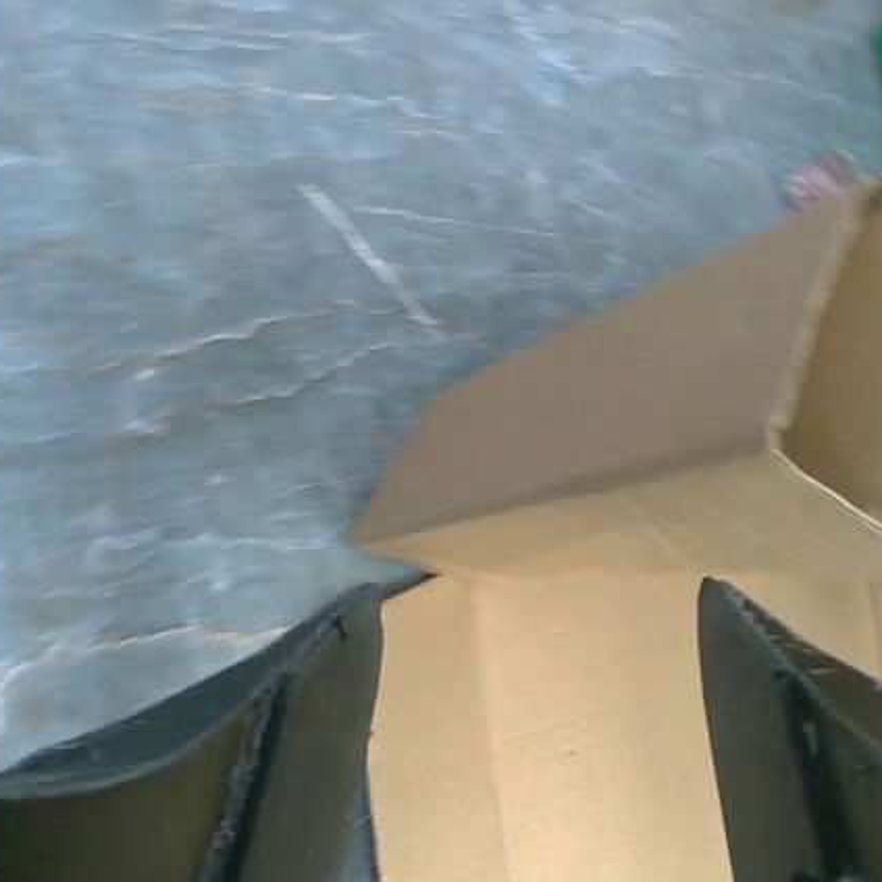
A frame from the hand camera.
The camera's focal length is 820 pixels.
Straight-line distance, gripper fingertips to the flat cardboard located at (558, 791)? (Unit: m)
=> 0.18 m
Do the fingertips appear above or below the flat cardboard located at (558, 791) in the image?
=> above
